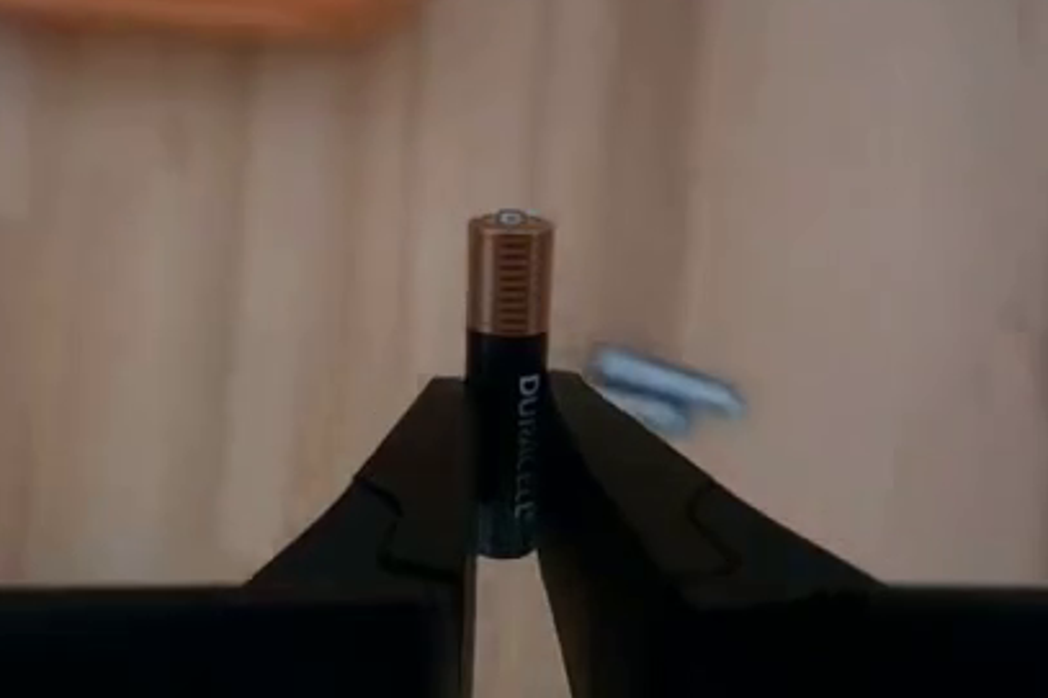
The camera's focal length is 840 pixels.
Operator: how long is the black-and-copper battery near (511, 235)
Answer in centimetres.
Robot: About 4.0 cm, I think.
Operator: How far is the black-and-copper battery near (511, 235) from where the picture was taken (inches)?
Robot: About 3.7 in from the camera.
